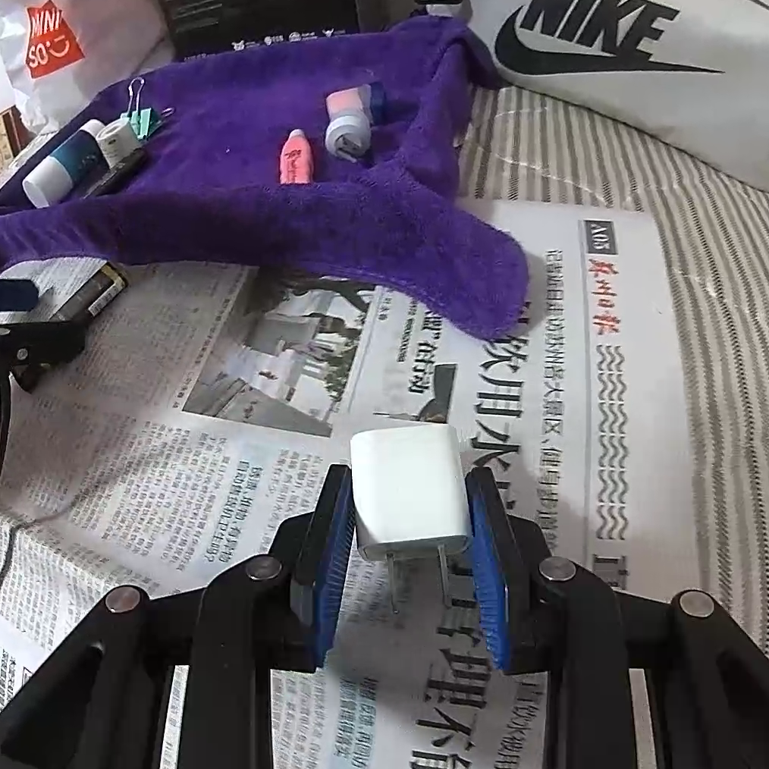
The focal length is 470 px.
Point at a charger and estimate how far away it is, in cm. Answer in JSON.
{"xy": [408, 491], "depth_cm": 10.5}
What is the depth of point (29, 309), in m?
0.20
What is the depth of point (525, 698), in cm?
9.2
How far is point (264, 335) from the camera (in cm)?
17.4
